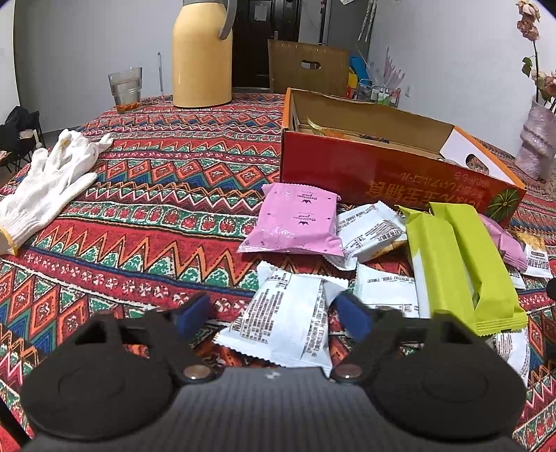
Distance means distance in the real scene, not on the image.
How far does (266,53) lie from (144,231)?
4.76 m

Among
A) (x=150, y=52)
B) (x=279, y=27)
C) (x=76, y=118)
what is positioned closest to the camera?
(x=150, y=52)

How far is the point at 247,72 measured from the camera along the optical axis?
402.0cm

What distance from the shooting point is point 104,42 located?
5.908ft

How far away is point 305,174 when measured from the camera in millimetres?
239

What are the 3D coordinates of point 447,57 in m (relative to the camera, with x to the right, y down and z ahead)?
(1.020, -1.033, 1.016)

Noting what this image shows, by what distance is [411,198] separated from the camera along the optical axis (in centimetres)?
24.3

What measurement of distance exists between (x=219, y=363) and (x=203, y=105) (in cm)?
52.1

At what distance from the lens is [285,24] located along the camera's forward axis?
11.225ft

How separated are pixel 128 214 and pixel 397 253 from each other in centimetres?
24.6

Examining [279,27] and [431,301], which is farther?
[279,27]

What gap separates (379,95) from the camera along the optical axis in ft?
5.47

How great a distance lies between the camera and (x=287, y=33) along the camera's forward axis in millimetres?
3531

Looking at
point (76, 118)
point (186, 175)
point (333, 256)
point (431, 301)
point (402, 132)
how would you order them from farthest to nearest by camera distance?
point (76, 118) → point (402, 132) → point (186, 175) → point (333, 256) → point (431, 301)

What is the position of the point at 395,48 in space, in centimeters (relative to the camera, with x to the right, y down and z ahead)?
(105.1, -158.8, 165.3)

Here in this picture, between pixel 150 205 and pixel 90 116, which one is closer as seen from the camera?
pixel 150 205

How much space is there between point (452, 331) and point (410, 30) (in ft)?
7.45

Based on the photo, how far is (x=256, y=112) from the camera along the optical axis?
0.47 m

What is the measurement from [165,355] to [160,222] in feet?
0.56

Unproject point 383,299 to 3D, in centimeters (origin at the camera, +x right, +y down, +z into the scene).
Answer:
(7.1, 4.4, 15.6)

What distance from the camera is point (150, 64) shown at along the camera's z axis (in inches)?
81.50

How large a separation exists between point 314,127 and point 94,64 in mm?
3171

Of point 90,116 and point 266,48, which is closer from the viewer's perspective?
point 90,116
